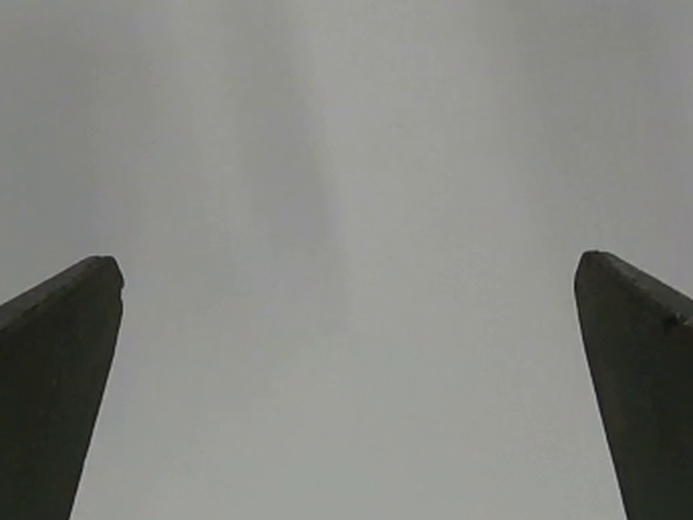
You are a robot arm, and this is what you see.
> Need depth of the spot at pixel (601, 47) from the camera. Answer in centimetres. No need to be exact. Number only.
37
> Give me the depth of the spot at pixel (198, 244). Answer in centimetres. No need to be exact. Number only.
32
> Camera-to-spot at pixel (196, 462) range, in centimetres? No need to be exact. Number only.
32
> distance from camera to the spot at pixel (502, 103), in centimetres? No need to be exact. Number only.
35
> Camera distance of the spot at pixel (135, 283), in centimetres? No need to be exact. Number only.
31
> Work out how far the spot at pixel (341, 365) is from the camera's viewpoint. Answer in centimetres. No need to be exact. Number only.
34
